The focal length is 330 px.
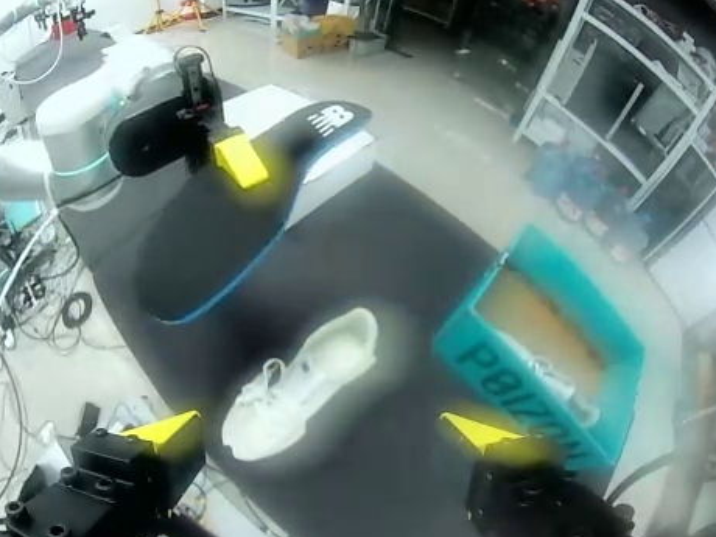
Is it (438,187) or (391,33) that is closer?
(438,187)

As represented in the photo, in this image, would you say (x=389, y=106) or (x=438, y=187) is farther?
(x=389, y=106)

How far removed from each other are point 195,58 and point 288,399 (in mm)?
388

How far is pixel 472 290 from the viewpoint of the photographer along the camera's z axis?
654 millimetres

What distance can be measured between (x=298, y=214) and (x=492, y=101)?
318.2 cm

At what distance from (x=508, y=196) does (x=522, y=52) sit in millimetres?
2979

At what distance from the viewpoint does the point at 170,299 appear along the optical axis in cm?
16.3

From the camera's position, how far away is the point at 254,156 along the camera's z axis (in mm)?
217

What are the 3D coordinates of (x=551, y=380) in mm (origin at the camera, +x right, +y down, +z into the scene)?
(340, 181, 472)

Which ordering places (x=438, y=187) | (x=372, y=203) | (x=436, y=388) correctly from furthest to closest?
(x=438, y=187) > (x=372, y=203) > (x=436, y=388)

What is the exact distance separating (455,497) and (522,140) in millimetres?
2969

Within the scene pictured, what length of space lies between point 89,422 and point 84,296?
0.650 m

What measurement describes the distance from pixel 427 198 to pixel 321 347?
1.544 ft

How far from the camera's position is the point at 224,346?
1.681ft

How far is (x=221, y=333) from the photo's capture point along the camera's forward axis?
0.522 meters

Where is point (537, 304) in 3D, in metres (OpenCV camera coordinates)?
(0.408, 0.071, 0.661)

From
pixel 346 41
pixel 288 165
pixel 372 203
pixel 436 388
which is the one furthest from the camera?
pixel 346 41

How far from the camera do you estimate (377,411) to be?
0.500m

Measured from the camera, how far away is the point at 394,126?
230.7 cm

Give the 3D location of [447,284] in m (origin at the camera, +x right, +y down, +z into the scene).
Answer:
(0.183, 0.029, 0.655)

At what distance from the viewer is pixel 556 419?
418 millimetres

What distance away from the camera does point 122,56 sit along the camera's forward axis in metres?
0.253

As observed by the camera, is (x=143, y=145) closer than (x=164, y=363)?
Yes
